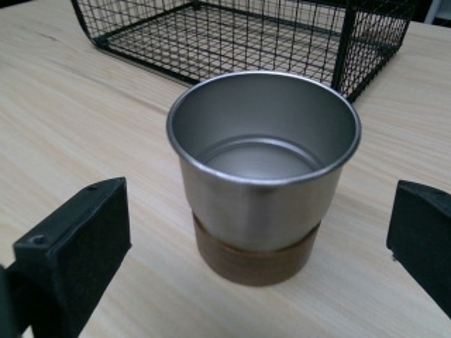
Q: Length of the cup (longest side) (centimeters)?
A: 10 centimetres
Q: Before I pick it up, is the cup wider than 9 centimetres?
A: no
